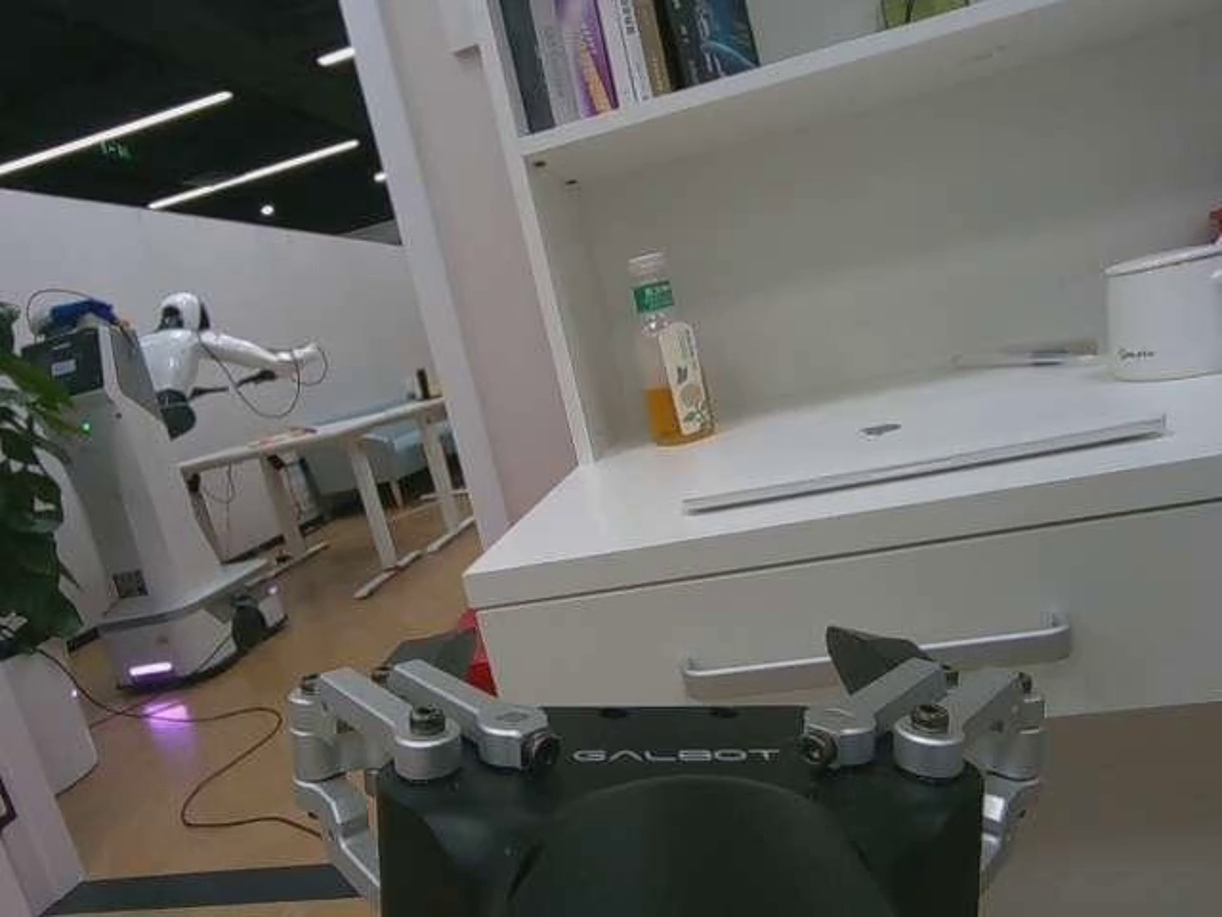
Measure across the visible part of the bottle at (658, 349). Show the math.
True size ≈ 6.0 cm
Edges: (638, 353), (695, 344)
Apparent size = √((695 − 638)² + (353 − 344)²) = 58 px
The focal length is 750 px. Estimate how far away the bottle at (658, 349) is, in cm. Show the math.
Depth = focal length × true size / apparent size = 750 × 6.0 / 58 = 77.6 cm
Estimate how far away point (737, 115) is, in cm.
78.3
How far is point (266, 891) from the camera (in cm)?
141.8
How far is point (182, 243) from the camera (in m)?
4.46
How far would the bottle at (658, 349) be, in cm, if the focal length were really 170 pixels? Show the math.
Depth = focal length × true size / apparent size = 170 × 6.0 / 58 = 17.6 cm
